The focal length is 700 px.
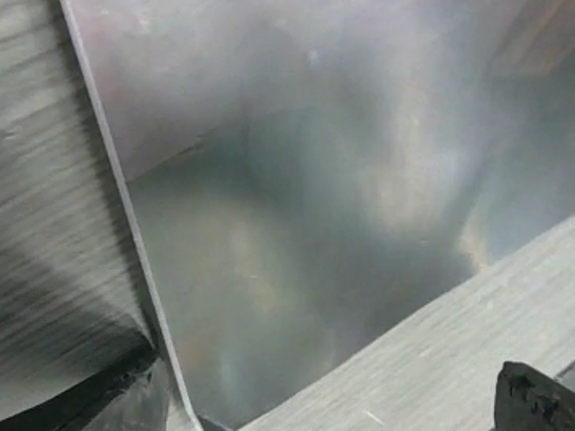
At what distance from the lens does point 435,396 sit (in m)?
0.260

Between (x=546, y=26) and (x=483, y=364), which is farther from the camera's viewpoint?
(x=483, y=364)

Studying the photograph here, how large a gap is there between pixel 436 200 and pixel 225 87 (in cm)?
7.9

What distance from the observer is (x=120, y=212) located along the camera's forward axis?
123mm

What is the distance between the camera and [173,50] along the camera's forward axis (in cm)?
10.9

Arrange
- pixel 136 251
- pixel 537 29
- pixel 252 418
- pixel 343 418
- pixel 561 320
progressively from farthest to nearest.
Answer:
pixel 561 320 → pixel 343 418 → pixel 252 418 → pixel 537 29 → pixel 136 251

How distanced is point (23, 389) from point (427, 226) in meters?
0.105

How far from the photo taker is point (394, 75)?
0.462 feet

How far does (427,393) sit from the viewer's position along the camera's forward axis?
25.4cm

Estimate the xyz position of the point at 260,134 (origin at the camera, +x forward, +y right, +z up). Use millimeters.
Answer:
(129, -5, 14)

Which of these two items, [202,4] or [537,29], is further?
[537,29]

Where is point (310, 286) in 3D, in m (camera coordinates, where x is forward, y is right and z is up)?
(0.168, 0.006, -0.017)

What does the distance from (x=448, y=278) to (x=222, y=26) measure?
0.410 ft

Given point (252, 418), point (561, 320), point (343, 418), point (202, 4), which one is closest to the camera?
point (202, 4)

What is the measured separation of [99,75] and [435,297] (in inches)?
5.38

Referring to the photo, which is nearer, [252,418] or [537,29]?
[537,29]

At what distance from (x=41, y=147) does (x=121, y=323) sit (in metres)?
0.044

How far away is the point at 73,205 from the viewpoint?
0.382 feet

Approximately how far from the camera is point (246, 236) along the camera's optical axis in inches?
5.66

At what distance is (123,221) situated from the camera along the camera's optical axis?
0.409 feet

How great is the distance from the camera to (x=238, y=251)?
0.476 feet

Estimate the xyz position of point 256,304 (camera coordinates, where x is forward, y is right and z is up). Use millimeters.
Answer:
(159, -7, -20)

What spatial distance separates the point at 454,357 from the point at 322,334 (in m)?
0.087
